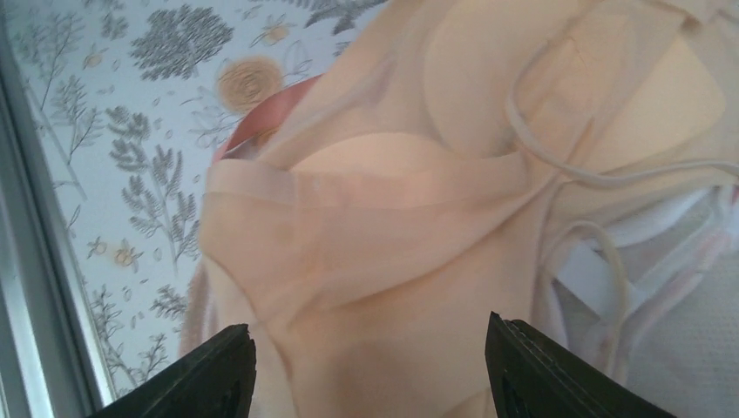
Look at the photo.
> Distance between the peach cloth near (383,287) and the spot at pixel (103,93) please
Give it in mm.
205 mm
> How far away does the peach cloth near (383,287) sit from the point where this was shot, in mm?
162 mm
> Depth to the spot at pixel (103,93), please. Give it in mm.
222 mm
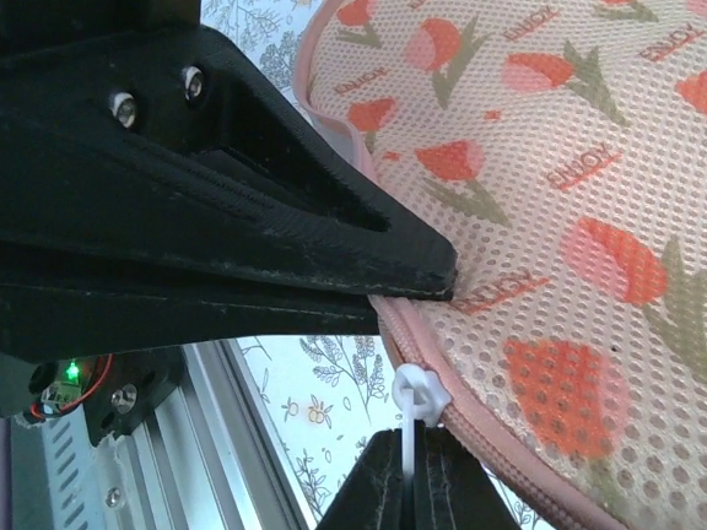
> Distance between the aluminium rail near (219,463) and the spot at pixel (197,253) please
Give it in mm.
206 mm
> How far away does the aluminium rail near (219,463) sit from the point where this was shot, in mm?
264 mm
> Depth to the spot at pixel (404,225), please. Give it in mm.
106 mm
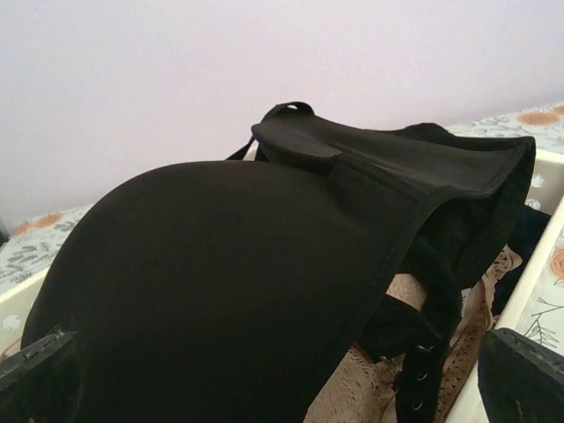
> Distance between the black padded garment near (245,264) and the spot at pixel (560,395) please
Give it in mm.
88 mm
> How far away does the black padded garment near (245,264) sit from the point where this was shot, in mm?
135 mm
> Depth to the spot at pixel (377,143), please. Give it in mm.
226 mm
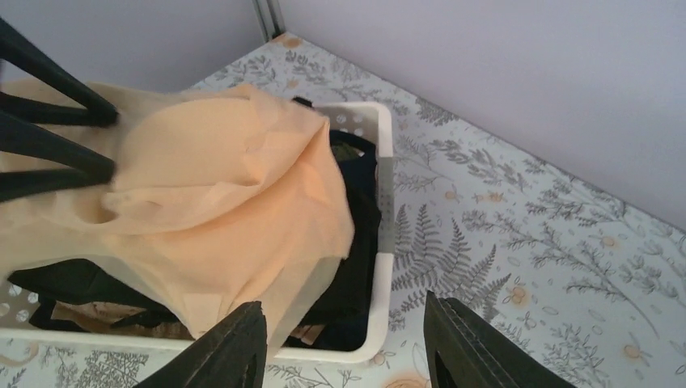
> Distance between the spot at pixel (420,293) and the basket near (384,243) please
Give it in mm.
88 mm
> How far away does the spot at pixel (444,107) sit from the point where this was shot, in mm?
413 mm
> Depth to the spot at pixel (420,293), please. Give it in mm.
284 mm
